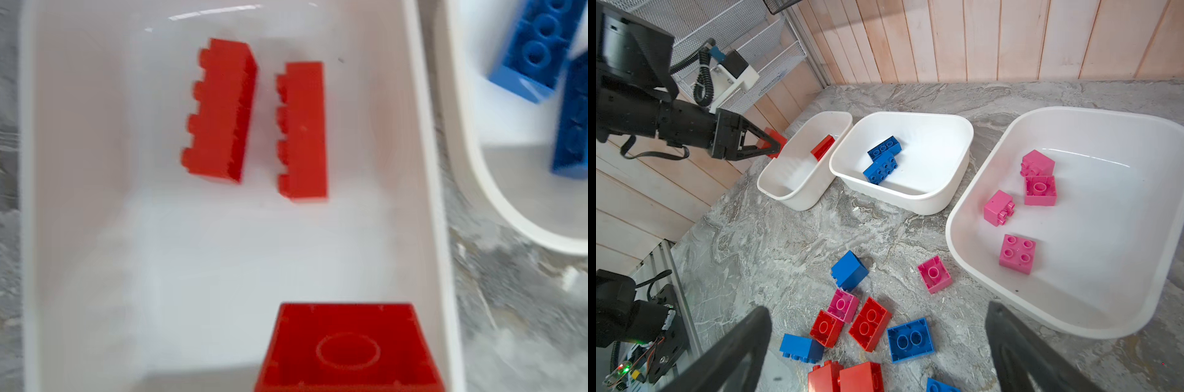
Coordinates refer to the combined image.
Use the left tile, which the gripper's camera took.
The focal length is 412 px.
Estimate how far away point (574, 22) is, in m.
0.222
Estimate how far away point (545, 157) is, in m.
0.233
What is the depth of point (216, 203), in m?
0.223
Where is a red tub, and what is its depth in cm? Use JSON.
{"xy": [215, 267], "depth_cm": 22.0}
